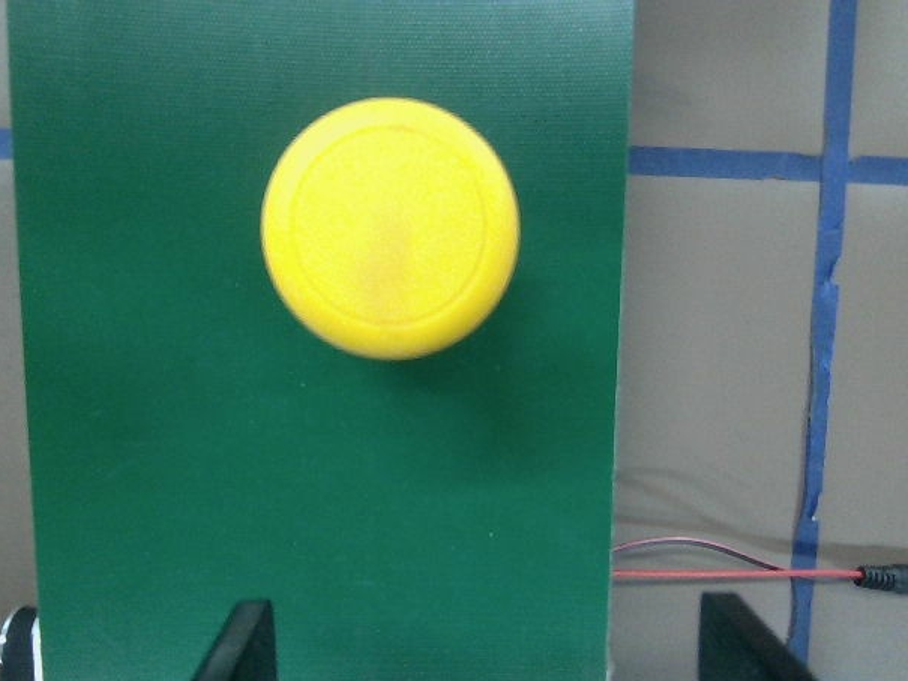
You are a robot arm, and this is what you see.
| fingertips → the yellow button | 92mm. |
